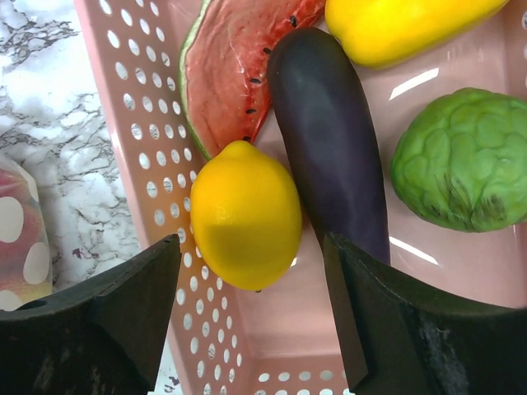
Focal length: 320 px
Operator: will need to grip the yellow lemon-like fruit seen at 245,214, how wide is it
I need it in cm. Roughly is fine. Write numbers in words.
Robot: Seven centimetres
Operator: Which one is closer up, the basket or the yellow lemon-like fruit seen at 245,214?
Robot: The yellow lemon-like fruit
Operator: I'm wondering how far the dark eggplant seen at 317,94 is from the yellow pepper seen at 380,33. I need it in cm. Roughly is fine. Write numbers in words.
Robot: Four centimetres
